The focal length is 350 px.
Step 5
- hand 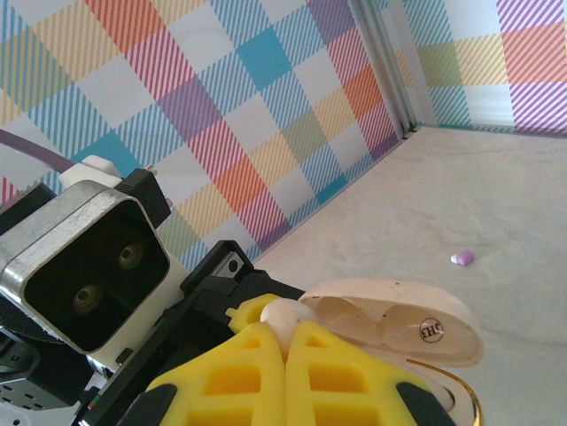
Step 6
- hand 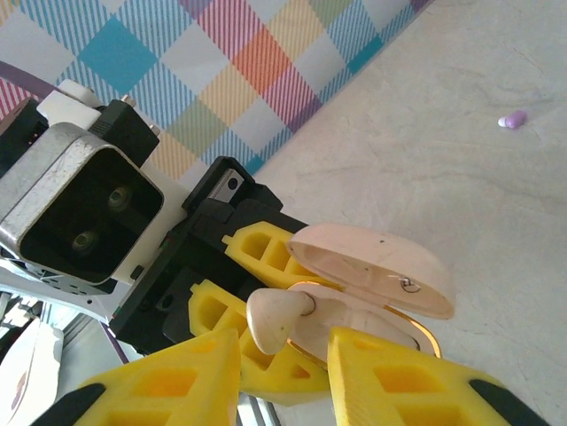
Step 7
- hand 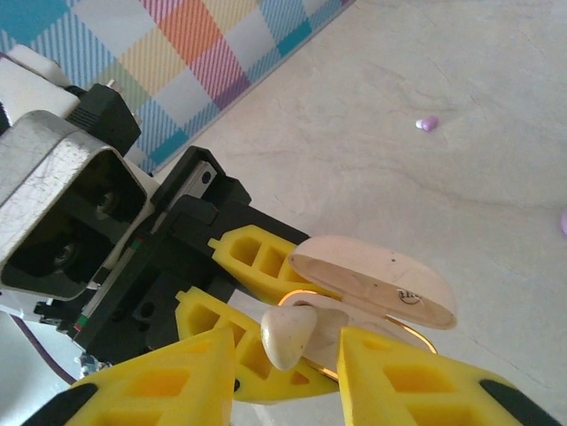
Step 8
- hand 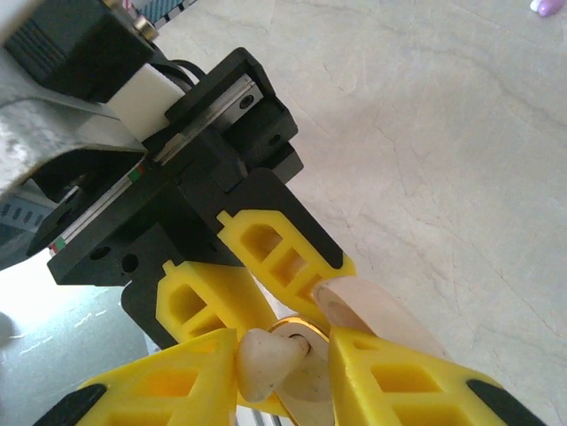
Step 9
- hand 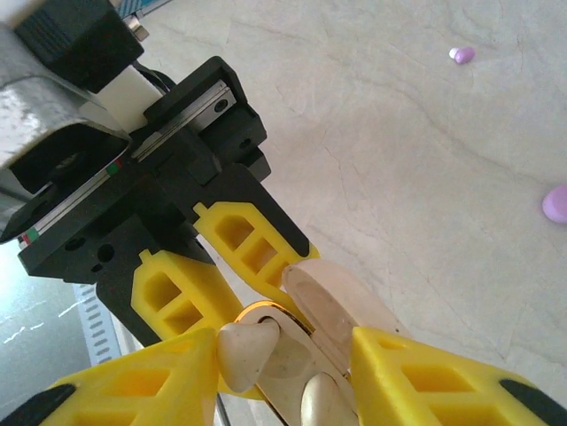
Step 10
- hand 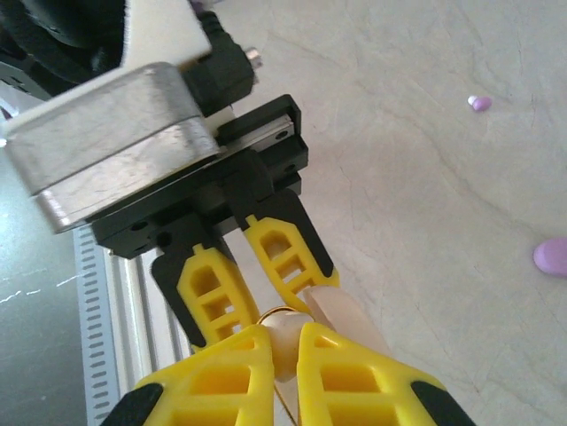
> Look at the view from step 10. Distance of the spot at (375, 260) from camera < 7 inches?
No
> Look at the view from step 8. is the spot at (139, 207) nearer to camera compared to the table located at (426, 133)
Yes
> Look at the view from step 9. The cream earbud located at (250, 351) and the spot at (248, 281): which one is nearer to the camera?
The cream earbud located at (250, 351) is in front.
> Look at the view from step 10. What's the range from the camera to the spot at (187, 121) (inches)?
Approximately 2.9 inches.
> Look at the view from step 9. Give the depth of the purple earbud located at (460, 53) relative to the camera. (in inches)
Its depth is about 16.2 inches.
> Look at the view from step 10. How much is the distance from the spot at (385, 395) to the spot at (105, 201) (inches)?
Estimated: 2.7 inches.
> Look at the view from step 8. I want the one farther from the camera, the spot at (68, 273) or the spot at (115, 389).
I think the spot at (68, 273).
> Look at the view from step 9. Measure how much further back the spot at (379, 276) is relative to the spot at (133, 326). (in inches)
10.5 inches behind.
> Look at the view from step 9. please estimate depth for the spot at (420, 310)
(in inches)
Roughly 14.2 inches from the viewpoint.
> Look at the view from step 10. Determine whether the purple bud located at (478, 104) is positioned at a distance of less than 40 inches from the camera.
Yes
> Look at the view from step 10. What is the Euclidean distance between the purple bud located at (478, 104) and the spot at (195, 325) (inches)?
Roughly 17.9 inches.
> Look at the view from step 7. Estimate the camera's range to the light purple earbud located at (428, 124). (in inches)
The light purple earbud located at (428, 124) sits about 17.9 inches away.
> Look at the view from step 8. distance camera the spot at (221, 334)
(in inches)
Roughly 3.3 inches from the viewpoint.
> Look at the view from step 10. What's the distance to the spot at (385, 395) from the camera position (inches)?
It's about 2.3 inches away.
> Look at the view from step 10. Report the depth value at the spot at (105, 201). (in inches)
3.0 inches or so.
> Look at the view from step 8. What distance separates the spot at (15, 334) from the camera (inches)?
Depth: 20.3 inches.
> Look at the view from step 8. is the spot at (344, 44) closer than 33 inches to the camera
Yes
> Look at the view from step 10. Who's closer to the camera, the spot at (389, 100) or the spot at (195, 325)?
The spot at (195, 325) is closest.
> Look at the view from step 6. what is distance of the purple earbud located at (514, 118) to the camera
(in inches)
It's 15.4 inches away.
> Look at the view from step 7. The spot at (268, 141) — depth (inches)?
The camera is 22.5 inches from the spot at (268, 141).
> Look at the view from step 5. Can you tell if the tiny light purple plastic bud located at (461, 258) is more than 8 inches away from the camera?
Yes
